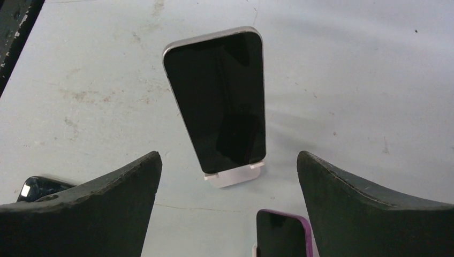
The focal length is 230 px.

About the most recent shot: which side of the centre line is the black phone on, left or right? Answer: left
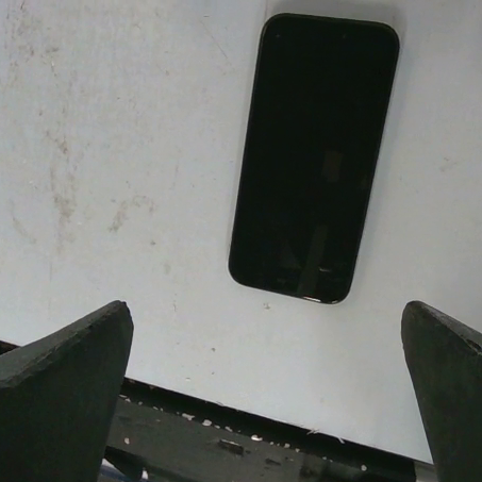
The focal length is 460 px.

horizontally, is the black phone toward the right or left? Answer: right
